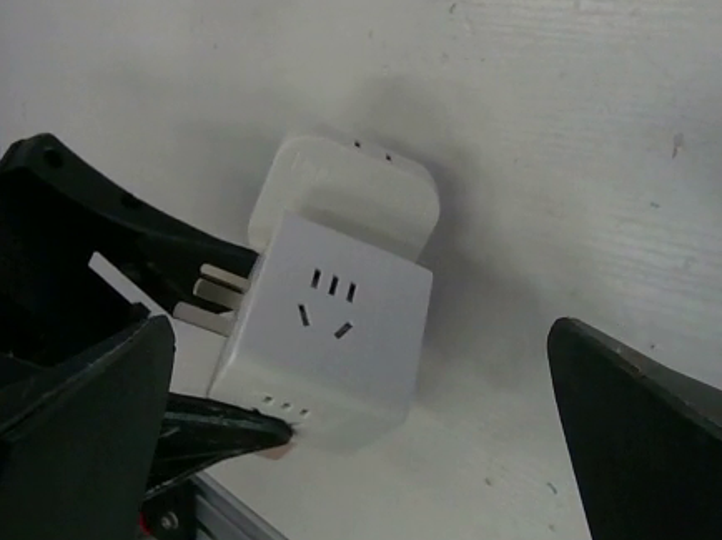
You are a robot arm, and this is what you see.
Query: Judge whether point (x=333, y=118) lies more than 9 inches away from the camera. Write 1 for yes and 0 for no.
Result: 1
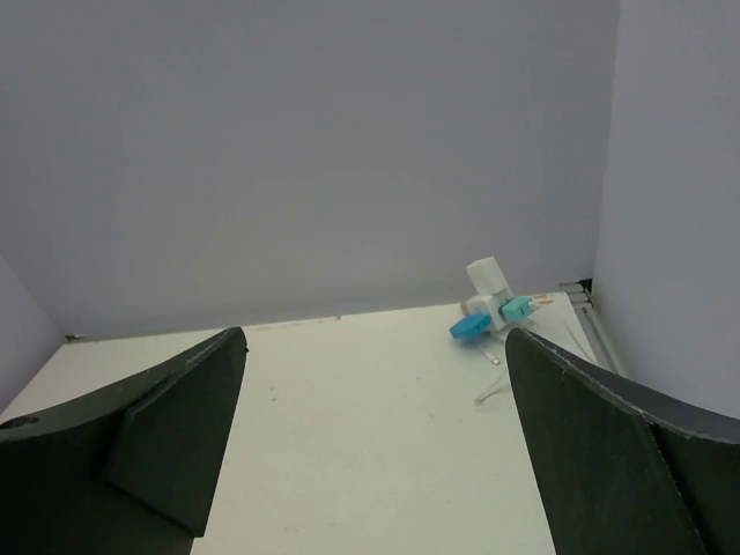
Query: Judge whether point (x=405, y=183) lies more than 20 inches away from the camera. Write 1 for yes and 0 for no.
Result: 1
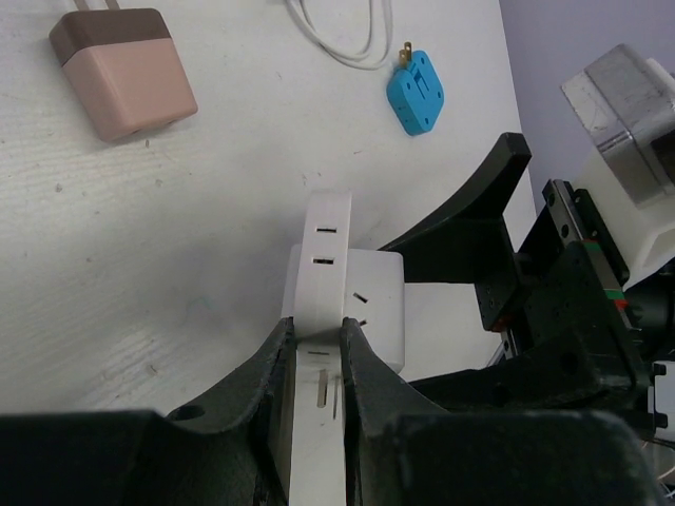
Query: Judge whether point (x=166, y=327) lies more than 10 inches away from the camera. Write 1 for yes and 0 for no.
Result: 0
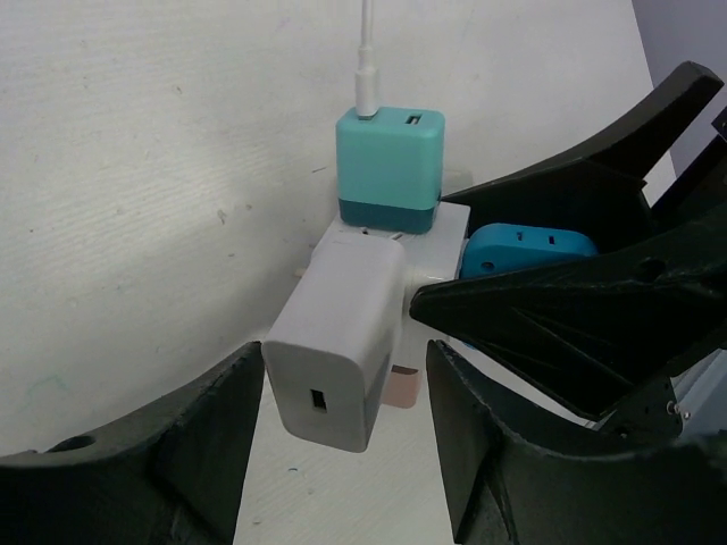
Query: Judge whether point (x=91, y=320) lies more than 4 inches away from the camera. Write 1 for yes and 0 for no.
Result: 1
